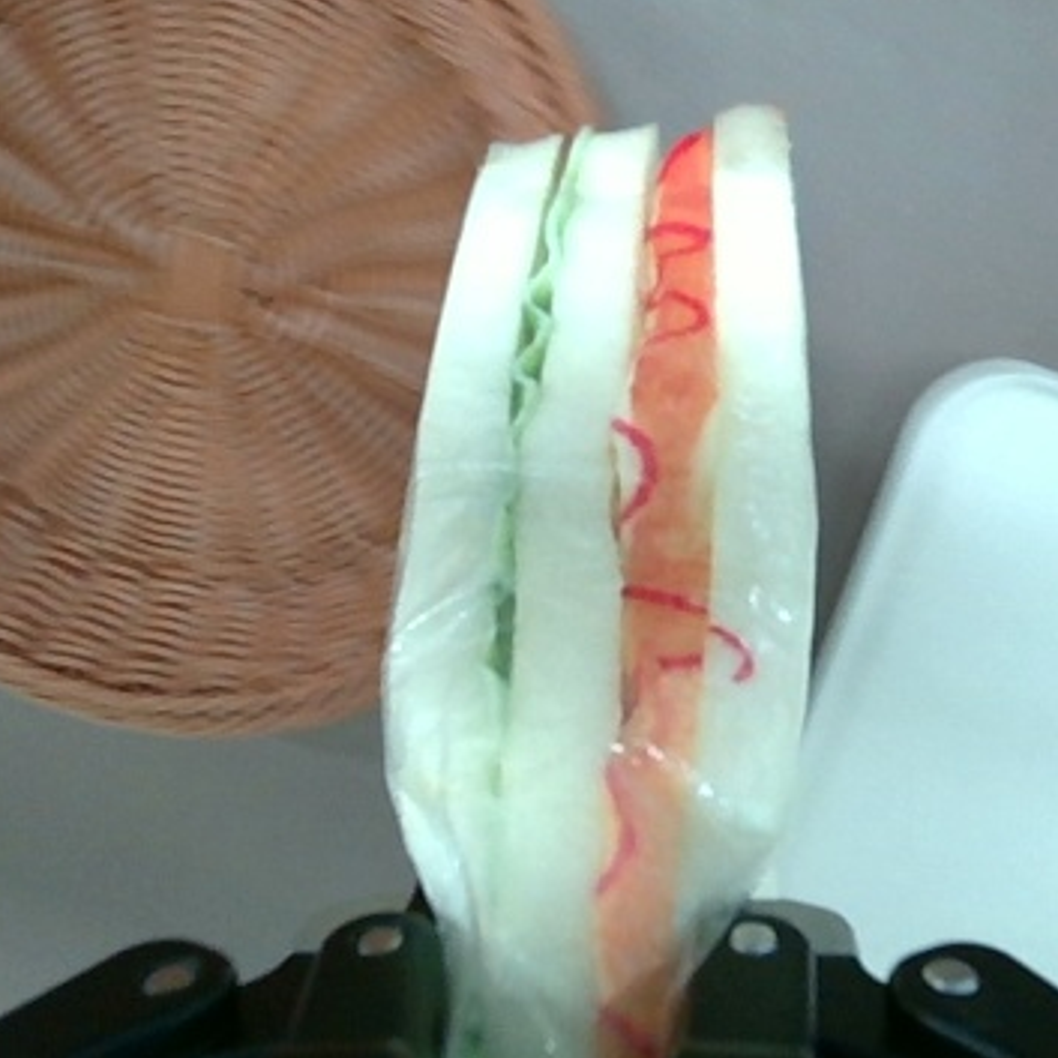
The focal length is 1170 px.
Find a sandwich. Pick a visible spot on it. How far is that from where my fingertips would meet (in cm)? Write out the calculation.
Where the fingertips would meet: at (602, 846), depth ≈ 16.3 cm
Sandwich: at (612, 642), depth ≈ 12.7 cm
Ahead = object depth − fingertip depth = 12.7 − 16.3 = -3.6 cm
Right of the fingertips ≈ 0.4 cm
Down from the fingertips ≈ -3.4 cm
Straight-line distance = √(ahead² + right² + down²) = √((-3.6)² + 0.4² + (-3.4)²) = 5.0 cm
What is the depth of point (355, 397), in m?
0.398
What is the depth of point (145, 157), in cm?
38.6
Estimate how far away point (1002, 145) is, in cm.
38.6
